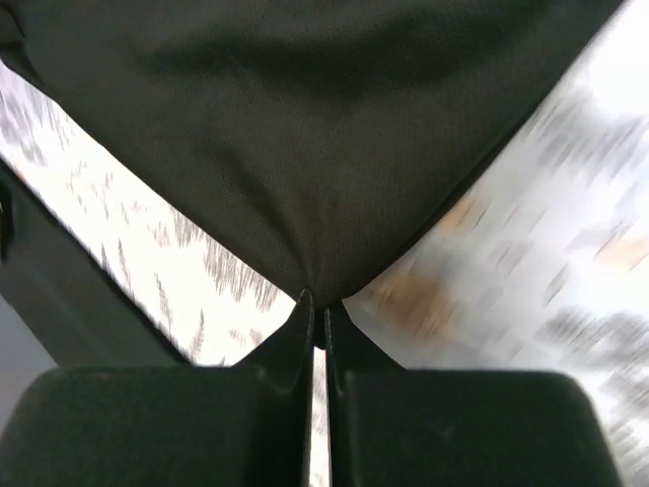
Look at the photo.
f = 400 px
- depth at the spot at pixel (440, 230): 5.1 in
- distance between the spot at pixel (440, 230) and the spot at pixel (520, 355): 1.8 in
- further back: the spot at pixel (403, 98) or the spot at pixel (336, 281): the spot at pixel (336, 281)
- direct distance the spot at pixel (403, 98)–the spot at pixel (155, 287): 6.7 in
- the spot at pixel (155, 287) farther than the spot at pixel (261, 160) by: 2.7 in
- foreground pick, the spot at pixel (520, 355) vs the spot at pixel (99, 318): the spot at pixel (520, 355)
